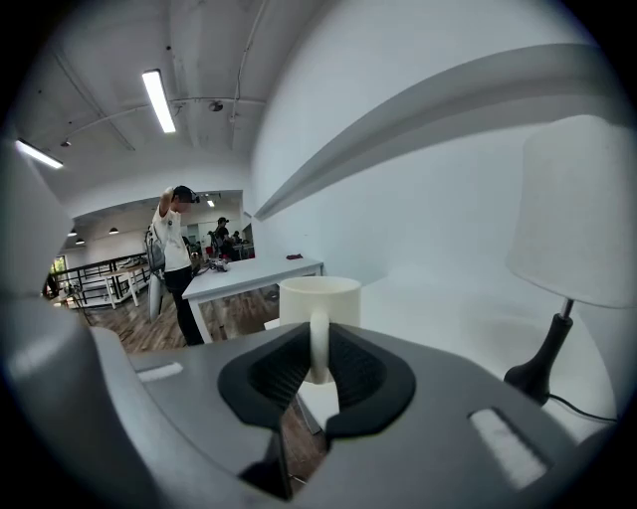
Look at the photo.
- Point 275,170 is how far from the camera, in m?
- around 1.469 m
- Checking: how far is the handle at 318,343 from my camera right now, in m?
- around 0.099 m
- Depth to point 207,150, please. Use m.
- around 2.413 m
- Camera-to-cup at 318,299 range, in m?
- around 0.112 m
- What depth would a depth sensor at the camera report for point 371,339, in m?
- around 0.080 m
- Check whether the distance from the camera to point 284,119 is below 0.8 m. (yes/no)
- no
